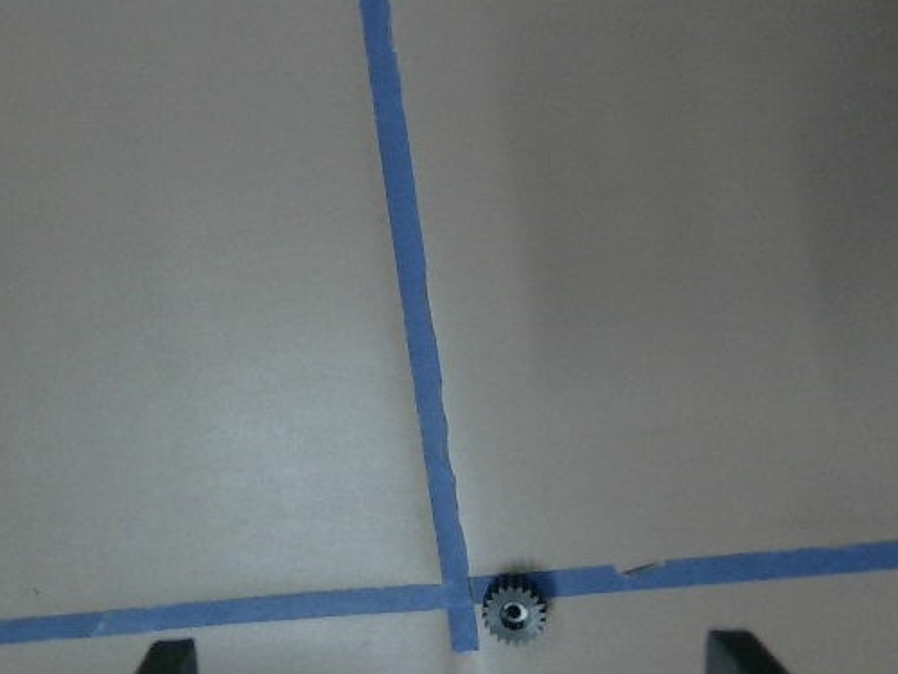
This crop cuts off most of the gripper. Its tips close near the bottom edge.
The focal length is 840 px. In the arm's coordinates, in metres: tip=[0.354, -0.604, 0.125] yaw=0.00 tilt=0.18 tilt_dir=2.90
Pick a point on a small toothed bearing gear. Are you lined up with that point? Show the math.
Small toothed bearing gear: pixel (514, 610)
Spot straight below the gripper: (484, 493)
Offset right in the image ≈ 0.010 m
Offset up in the image ≈ -0.040 m
Image right, in the arm's axes = (cos(yaw), sin(yaw)) = (cos(0.00), sin(0.00)) = (1.000, 0.000)
Image up, in the arm's axes = (-sin(yaw), cos(yaw)) = (0.000, 1.000)
Move = offset right × image right + offset up × image up = 0.010 × (1.000, 0.000) + (-0.040) × (0.000, 1.000) = (0.010, -0.040) m
Goal = tip + move = (0.354, -0.604) + (0.010, -0.040) = (0.364, -0.644) m
Length of the move = √(0.010² + (-0.040)²) = 0.041 m
Lined up (within 0.02 m)? 0.041 ≥ 0.02, so no
